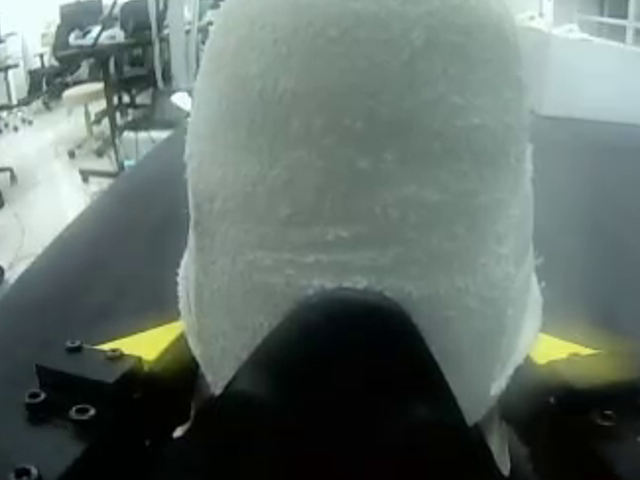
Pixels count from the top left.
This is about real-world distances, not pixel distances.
For the log: distance between the point at 430,313 and the point at 357,58? Reply in plain English. -> The distance of the point at 430,313 from the point at 357,58 is about 1.7 inches.
please estimate depth for the point at 142,337
Reply in plain English. -> The point at 142,337 sits 3.8 inches from the camera.
What is the distance between the camera and the point at 42,152? Reply in plain English. -> The point at 42,152 has a depth from the camera of 103.2 inches.
